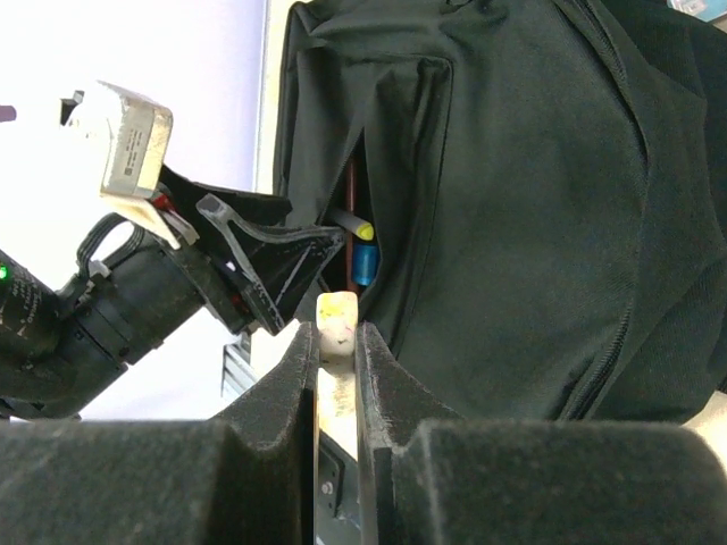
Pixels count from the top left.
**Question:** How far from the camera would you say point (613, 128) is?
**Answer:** About 19.2 centimeters

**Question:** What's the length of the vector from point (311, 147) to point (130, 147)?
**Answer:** About 21.9 centimeters

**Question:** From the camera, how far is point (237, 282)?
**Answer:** About 27.5 centimeters

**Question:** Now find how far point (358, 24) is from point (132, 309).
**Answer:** About 26.8 centimeters

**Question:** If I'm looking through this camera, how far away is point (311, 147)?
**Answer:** About 41.4 centimeters

